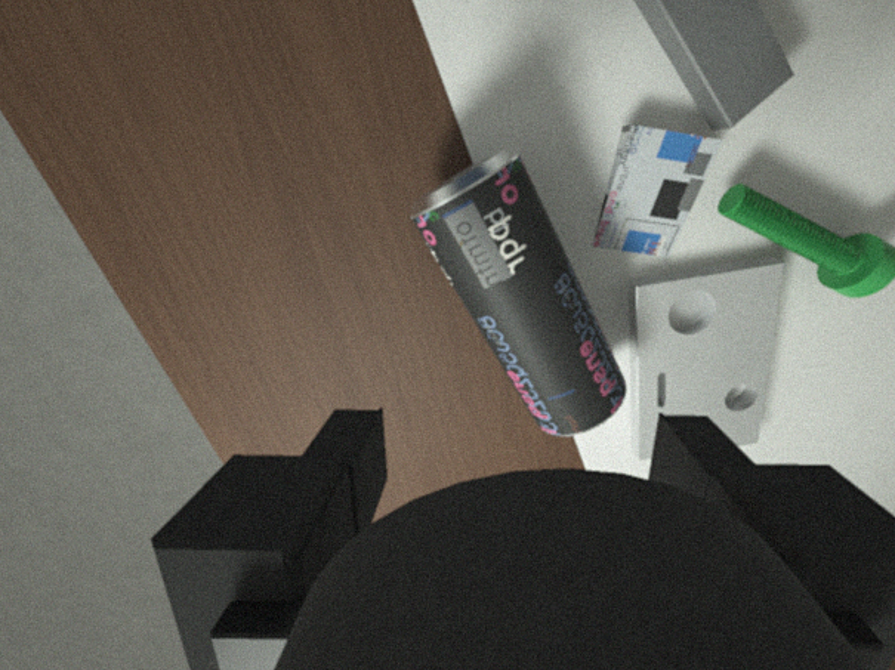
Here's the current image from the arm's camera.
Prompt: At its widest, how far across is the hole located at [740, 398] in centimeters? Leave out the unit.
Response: 1.9

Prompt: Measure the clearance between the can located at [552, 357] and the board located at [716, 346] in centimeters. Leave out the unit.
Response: 1.5

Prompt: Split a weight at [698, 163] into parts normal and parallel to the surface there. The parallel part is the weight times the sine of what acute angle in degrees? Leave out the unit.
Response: 12

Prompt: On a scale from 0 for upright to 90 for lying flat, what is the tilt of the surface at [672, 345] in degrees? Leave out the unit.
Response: 90

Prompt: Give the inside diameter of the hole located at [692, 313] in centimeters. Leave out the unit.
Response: 2.6

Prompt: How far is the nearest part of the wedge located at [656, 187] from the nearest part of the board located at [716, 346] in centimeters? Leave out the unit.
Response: 0.9

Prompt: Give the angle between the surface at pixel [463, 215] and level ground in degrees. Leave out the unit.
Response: 8

